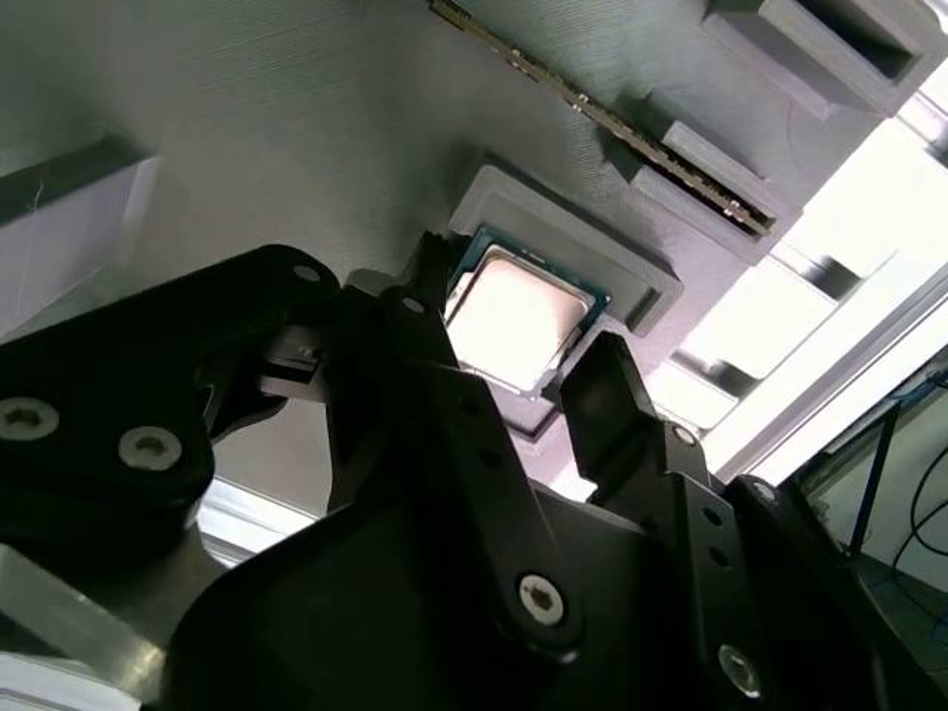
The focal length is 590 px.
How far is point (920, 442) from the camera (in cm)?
108.7
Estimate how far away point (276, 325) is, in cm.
9.8
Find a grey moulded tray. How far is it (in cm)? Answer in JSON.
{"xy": [505, 200], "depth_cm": 13.4}
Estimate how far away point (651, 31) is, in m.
0.124
